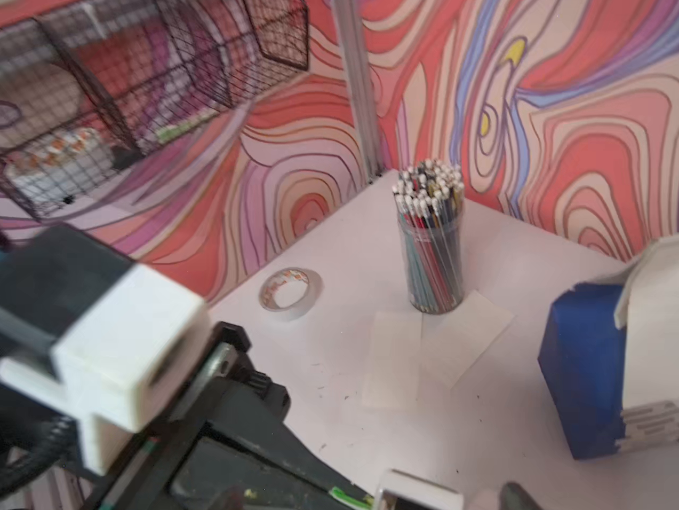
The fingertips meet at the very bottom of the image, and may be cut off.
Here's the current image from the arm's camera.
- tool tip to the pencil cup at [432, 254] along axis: 36.2 cm
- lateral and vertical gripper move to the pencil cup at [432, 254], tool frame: right: 6.8 cm, down: 6.5 cm
